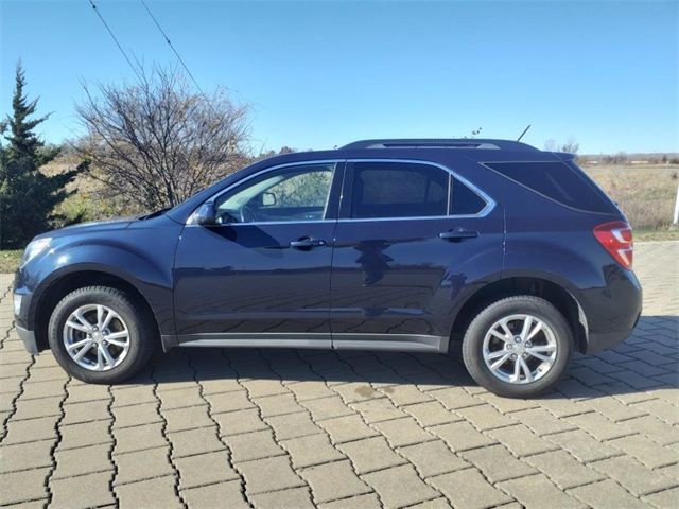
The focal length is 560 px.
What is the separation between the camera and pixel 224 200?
13.5 ft

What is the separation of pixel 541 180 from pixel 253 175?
2.09 metres

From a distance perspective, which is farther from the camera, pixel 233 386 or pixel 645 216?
pixel 645 216

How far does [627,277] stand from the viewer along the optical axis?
12.7ft

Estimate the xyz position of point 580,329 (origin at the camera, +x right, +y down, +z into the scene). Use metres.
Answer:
(1.71, 0.53, 3.96)

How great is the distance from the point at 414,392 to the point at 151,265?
211 centimetres

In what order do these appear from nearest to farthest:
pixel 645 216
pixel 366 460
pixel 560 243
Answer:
1. pixel 366 460
2. pixel 560 243
3. pixel 645 216

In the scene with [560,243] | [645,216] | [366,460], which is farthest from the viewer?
[645,216]

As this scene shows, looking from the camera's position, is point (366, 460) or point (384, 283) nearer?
point (366, 460)

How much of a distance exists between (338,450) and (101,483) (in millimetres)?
1265

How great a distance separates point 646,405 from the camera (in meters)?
3.84

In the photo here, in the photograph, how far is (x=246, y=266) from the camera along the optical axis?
393 cm

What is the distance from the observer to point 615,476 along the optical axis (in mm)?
2932

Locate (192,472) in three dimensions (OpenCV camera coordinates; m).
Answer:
(-0.78, 1.16, 2.96)

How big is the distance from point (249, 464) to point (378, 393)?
1.27 meters

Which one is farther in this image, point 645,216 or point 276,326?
point 645,216

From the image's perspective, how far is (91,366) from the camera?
411cm

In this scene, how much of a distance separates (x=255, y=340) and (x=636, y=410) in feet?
8.72

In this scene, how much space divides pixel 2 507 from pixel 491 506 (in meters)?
2.34

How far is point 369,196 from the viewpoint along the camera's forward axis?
4027 millimetres

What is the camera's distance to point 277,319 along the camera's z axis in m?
3.99

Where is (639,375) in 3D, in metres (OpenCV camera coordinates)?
(2.36, 0.96, 4.39)

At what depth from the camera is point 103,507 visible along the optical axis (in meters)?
2.64
